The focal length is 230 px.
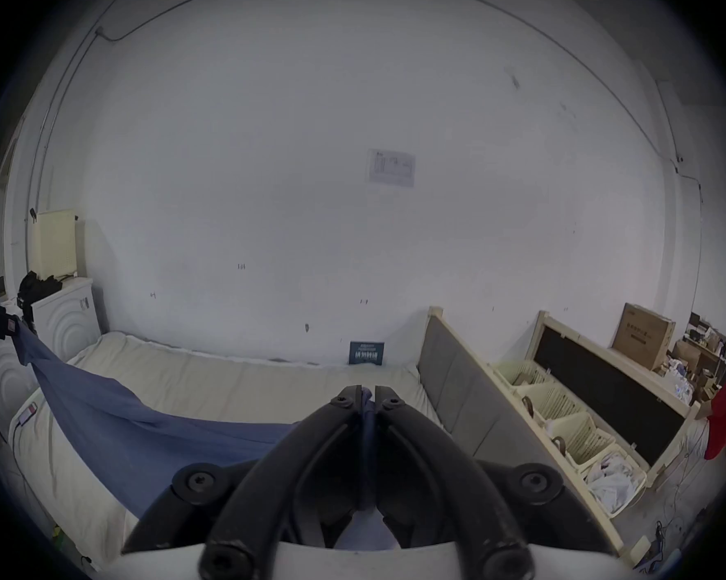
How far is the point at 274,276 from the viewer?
1.054 m

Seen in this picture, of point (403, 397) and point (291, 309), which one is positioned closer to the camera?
point (403, 397)

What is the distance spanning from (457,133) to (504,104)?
0.435 meters

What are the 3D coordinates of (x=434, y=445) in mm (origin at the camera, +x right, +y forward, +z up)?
(23, 61, -50)

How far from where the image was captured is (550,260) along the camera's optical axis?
1.163m

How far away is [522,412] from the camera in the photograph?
418mm

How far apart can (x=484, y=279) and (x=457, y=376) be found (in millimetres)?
649

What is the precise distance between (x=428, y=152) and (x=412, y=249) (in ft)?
1.590

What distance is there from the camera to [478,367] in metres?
0.629

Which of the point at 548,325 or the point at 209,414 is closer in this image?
the point at 209,414

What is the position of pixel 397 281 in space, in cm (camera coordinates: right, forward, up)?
(16.7, 111.1, 4.2)

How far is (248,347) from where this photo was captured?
1.128 m

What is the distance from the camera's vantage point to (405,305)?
3.760 ft

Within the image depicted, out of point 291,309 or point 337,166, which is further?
point 291,309

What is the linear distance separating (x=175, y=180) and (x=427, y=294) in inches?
57.74

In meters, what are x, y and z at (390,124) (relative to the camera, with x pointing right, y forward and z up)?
(0.126, 0.912, 0.776)

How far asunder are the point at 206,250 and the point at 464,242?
1294 millimetres

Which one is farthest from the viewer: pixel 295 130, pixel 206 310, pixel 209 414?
pixel 206 310

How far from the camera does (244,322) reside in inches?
43.03

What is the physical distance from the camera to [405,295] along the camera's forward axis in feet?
3.717

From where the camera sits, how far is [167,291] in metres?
1.011

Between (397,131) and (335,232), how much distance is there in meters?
0.570

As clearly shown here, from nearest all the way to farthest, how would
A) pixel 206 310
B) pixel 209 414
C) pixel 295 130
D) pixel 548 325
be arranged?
pixel 209 414 < pixel 295 130 < pixel 206 310 < pixel 548 325
